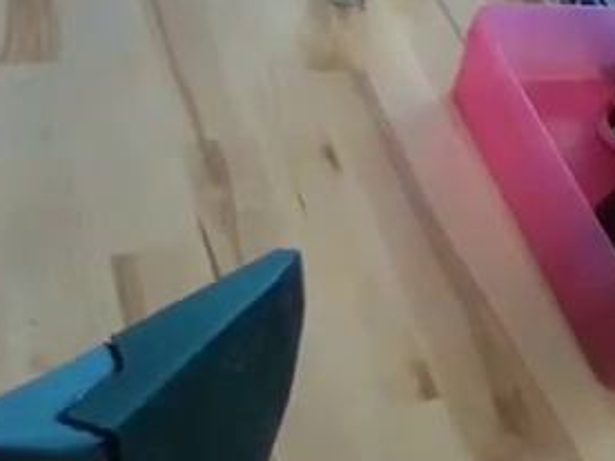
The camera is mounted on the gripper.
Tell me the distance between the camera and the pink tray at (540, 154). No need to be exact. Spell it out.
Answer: three hundred ninety-four millimetres
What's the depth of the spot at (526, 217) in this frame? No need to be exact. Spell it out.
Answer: four hundred twenty-one millimetres
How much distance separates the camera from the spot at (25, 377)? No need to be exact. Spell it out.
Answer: three hundred thirty millimetres
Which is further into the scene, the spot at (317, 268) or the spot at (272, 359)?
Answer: the spot at (317, 268)
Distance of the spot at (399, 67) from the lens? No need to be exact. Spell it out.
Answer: four hundred ninety-two millimetres
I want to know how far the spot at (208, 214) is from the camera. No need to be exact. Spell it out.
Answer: three hundred ninety-three millimetres
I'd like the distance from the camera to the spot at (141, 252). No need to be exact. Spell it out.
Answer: three hundred seventy-three millimetres
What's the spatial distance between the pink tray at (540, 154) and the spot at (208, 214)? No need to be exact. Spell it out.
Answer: one hundred eighty-three millimetres
